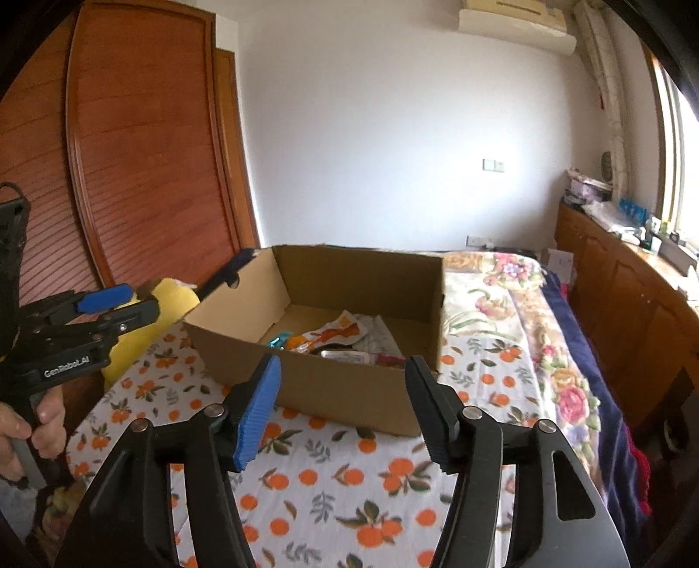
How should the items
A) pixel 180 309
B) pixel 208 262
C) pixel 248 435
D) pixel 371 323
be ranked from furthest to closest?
pixel 208 262
pixel 180 309
pixel 371 323
pixel 248 435

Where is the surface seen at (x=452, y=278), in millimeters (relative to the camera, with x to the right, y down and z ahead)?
(467, -42, 1079)

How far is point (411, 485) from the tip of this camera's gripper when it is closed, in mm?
203

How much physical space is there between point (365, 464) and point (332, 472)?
3.8 centimetres

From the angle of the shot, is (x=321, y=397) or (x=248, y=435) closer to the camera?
(x=248, y=435)

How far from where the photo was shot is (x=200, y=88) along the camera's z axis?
2.619 feet

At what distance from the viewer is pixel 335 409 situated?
10.93 inches

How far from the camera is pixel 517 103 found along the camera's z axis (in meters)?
1.237

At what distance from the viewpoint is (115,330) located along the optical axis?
0.131 metres

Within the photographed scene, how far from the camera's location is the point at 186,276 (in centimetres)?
95.1

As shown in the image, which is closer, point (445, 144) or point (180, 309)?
point (180, 309)

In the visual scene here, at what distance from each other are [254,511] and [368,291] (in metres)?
0.369

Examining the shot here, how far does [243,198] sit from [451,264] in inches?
67.63

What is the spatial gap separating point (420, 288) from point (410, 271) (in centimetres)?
3.4

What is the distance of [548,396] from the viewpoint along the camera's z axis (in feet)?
1.665

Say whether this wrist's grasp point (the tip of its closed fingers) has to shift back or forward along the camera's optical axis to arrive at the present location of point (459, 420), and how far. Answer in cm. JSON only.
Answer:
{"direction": "back", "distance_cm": 5.6}

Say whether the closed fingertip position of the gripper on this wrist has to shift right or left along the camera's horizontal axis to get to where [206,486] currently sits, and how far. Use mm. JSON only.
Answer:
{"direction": "left", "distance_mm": 35}

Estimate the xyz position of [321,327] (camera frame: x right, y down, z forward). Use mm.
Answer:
(-35, 64, 439)

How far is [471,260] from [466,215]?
84.7 cm

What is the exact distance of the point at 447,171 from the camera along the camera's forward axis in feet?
5.519

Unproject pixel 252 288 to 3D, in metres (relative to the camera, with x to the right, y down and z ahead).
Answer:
(-0.149, 0.000, 0.426)

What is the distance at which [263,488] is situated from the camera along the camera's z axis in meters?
0.223

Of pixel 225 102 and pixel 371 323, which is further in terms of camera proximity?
pixel 225 102

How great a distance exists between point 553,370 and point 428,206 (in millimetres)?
1541

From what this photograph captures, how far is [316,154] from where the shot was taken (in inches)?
73.82

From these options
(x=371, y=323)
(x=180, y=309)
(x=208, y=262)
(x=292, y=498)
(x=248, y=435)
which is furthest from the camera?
(x=208, y=262)

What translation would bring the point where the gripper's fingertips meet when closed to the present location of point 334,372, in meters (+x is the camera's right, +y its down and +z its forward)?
(-0.009, 0.041, 0.110)
